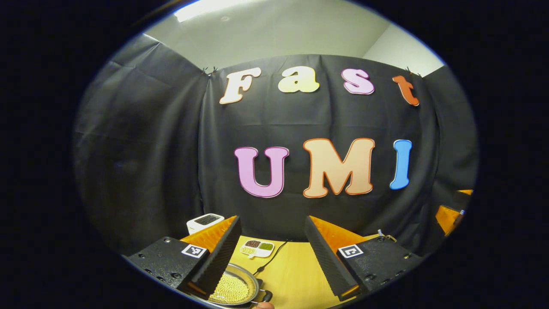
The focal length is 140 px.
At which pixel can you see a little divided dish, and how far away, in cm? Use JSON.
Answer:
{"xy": [256, 248], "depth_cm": 52.7}

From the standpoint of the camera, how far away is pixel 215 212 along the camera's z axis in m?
0.770

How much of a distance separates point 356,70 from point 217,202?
49.11 inches

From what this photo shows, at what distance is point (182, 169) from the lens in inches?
25.43

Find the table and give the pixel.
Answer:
(296, 275)

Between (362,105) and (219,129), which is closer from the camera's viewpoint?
(362,105)

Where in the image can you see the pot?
[234,288]

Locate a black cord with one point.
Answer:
(271, 259)

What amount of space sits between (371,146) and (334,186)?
0.274m

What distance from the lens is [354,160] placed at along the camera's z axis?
0.533 meters

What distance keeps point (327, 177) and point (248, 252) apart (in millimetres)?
545

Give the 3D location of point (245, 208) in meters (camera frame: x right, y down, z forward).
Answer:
(-0.162, 0.326, 0.708)

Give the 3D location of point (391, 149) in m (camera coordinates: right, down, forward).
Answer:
(0.572, -0.044, 0.489)

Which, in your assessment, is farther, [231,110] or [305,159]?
[231,110]

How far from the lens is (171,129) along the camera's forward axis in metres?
0.564

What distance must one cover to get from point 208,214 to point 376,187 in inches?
34.49

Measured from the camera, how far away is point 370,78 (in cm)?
51.1

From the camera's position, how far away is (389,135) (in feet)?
1.613

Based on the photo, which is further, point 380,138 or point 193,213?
point 193,213

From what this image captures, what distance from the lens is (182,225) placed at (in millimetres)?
577

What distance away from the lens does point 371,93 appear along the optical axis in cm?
51.4
